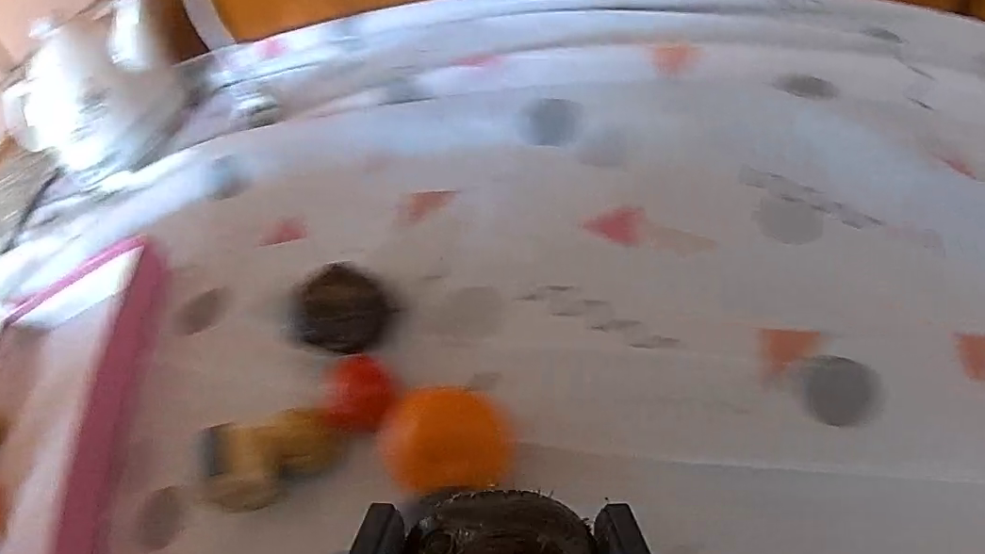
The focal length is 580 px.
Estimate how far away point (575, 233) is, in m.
0.25
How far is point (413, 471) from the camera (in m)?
0.18
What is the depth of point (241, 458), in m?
0.20
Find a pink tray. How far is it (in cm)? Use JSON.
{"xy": [51, 452], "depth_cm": 27.0}
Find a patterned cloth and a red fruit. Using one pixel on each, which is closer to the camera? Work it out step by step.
Patterned cloth: pixel (894, 303), depth ≈ 19.1 cm
Red fruit: pixel (360, 388), depth ≈ 21.2 cm
Depths: 19.1 < 21.2
Closer: patterned cloth
